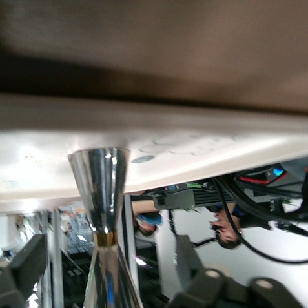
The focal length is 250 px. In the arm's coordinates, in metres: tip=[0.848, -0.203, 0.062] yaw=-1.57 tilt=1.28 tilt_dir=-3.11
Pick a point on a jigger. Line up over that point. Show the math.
Jigger: pixel (102, 194)
Where the gripper would land: (102, 159)
Offset right in the image ≈ 0.001 m
Offset up in the image ≈ 0.029 m, ignoring height (the point only appears below the landing spot because of the viewpoint)
Image right, in the arm's axes = (cos(yaw), sin(yaw)) = (cos(-1.57), sin(-1.57)) = (0.001, -1.000)
Image up, in the arm's axes = (-sin(yaw), cos(yaw)) = (1.000, 0.001)
Move = offset right * image right + offset up * image up = 0.001 * (0.001, -1.000) + 0.029 * (1.000, 0.001) = (0.029, -0.001) m
Target = tip + move = (0.848, -0.203) + (0.029, -0.001) = (0.877, -0.204) m
Length of the move = sqrt(0.029^2 + (-0.001)^2) = 0.029 m
Already lined up (within 0.02 m)? 0.029 >= 0.02, so no
